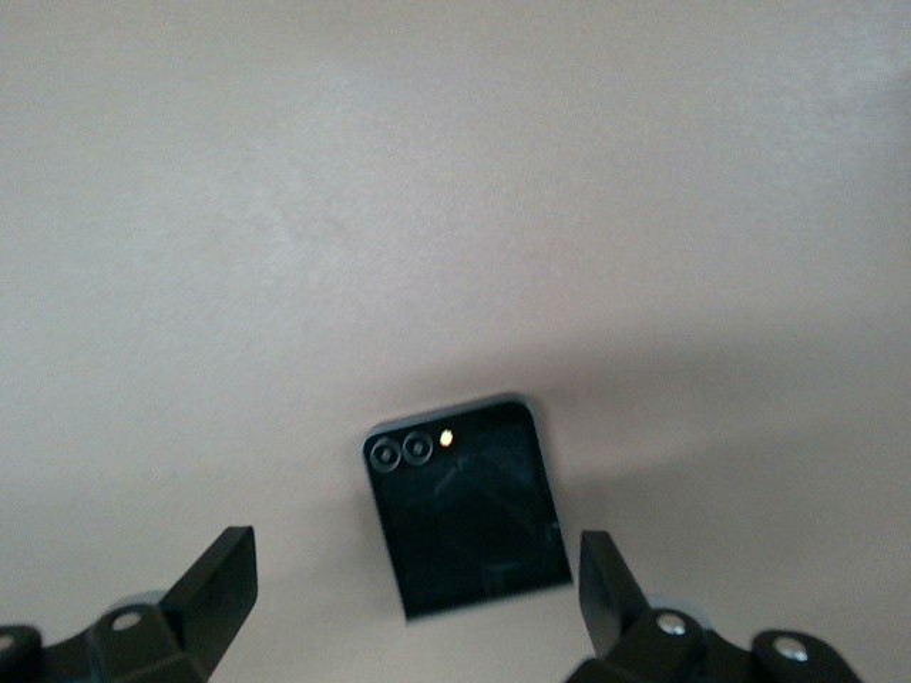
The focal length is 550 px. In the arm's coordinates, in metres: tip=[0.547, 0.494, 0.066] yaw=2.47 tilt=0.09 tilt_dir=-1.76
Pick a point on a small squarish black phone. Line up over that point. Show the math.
Small squarish black phone: at (467, 505)
Where the gripper would land: (439, 478)
Offset right in the image: about 0.011 m
Offset up in the image: about -0.012 m
Image right, in the arm's axes = (cos(yaw), sin(yaw)) = (cos(2.47), sin(2.47)) = (-0.783, 0.622)
Image up, in the arm's axes = (-sin(yaw), cos(yaw)) = (-0.622, -0.783)
Move = offset right * image right + offset up * image up = 0.011 * (-0.783, 0.622) + (-0.012) * (-0.622, -0.783) = (-0.001, 0.016) m
New position = tip + move = (0.547, 0.494) + (-0.001, 0.016) = (0.546, 0.510) m
Length of the move = sqrt((-0.001)^2 + 0.016^2) = 0.016 m
Lined up before moving (within 0.02 m)? 0.016 < 0.02, so yes
